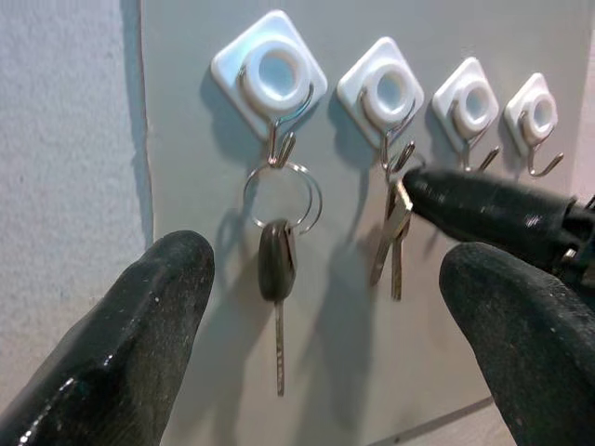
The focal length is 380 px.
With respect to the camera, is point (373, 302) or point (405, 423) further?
point (405, 423)

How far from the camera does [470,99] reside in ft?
0.680

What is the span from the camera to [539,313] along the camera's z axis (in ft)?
0.218

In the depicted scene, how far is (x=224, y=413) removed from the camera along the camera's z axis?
17.2 cm

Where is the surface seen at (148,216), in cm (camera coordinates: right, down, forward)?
(-6.0, -0.3, 14.9)

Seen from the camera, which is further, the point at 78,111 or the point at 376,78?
the point at 376,78

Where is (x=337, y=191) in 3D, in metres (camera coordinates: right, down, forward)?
(0.018, -0.015, 0.183)

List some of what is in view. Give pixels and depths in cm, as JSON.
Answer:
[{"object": "silver keys", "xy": [394, 238], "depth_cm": 18.8}]

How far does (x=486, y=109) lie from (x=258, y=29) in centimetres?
13.6

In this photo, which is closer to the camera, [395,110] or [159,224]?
[159,224]

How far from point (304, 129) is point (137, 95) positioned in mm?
69

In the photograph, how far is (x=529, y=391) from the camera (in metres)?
0.069

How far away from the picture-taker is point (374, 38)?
0.588ft

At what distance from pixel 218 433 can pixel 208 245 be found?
0.384ft

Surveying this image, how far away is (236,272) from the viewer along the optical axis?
0.540ft

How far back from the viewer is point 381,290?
20.4 centimetres

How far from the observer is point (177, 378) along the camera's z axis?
0.077m

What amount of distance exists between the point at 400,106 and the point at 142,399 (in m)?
0.166
